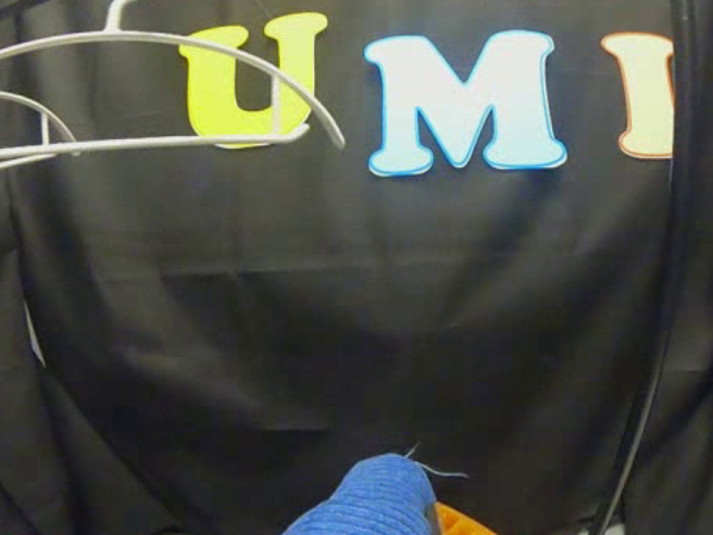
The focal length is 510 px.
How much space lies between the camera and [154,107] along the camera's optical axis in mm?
888

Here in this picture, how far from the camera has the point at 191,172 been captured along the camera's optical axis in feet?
2.913

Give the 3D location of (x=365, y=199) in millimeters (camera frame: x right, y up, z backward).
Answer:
(14, 134, -860)

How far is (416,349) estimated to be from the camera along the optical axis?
0.875 meters

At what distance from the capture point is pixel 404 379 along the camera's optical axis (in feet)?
2.908

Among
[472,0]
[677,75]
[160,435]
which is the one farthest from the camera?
[160,435]

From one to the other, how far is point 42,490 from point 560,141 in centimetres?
138.9

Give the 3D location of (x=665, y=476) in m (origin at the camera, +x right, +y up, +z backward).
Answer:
(0.723, -0.570, -0.929)

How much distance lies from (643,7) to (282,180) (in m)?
0.841

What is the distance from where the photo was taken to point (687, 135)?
0.946ft

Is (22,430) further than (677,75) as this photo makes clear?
Yes

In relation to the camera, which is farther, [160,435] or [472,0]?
[160,435]

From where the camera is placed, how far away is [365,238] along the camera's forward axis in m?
0.865

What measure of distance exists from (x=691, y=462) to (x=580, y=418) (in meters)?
0.367

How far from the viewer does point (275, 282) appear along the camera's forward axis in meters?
0.893

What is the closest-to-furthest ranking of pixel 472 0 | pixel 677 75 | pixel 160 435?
pixel 677 75
pixel 472 0
pixel 160 435

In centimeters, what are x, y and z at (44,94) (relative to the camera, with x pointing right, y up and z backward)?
(-69.1, 42.4, -87.1)

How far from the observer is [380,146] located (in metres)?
0.855

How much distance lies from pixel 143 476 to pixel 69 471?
19.6cm

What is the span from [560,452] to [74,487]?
1151 mm

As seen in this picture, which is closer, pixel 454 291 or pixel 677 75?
pixel 677 75

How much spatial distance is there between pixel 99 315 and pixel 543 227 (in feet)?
2.978

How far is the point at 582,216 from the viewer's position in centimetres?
83.6
